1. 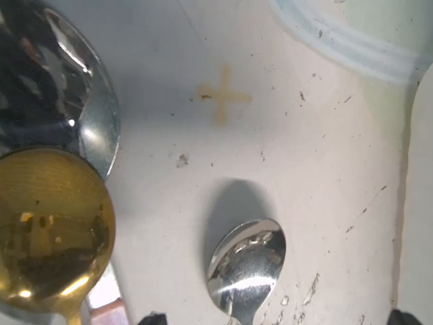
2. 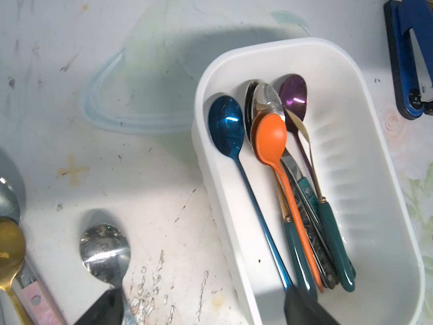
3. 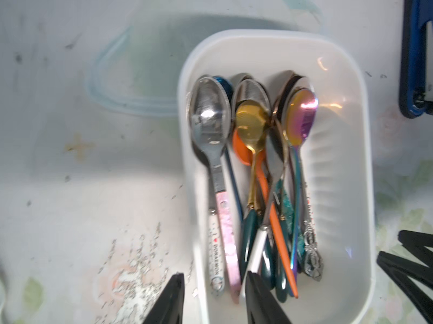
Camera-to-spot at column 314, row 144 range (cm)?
Approx. 22.1 cm.
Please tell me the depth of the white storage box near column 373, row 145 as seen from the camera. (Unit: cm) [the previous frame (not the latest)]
Approx. 20.9 cm.
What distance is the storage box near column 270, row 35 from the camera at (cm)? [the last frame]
Approx. 14.4 cm.
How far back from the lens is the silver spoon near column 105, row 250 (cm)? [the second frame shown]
Approx. 16.6 cm.
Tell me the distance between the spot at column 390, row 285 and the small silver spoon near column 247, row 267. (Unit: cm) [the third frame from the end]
Approx. 11.3 cm.
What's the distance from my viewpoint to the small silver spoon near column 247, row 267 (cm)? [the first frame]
Approx. 13.1 cm.
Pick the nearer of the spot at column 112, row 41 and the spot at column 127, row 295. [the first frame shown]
The spot at column 112, row 41.
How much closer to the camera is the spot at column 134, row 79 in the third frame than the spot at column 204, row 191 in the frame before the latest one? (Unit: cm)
3.4 cm.
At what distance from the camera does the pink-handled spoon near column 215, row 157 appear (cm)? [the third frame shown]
Approx. 18.0 cm.
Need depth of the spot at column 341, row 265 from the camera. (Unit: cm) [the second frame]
Approx. 22.3 cm.
